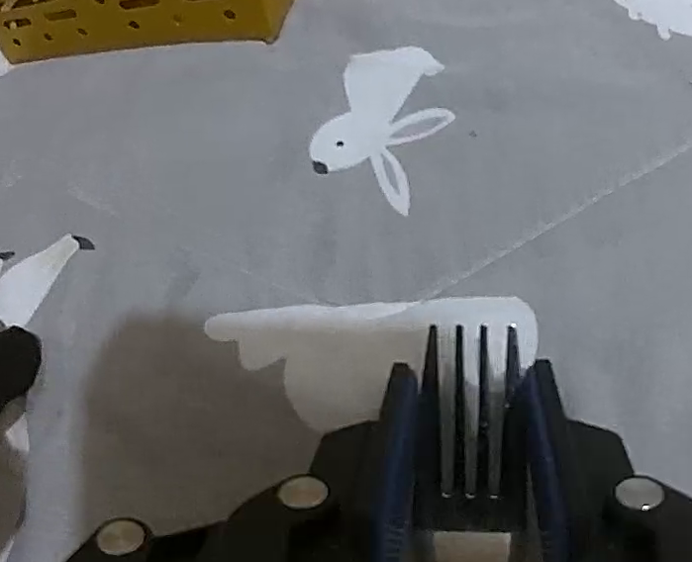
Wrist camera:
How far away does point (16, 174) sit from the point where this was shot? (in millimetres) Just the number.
207
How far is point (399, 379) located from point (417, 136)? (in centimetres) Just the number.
8.5
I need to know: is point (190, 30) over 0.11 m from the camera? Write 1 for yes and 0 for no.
1
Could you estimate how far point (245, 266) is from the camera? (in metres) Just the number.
0.164
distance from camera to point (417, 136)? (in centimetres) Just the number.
17.4
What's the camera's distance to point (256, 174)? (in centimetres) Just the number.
17.9
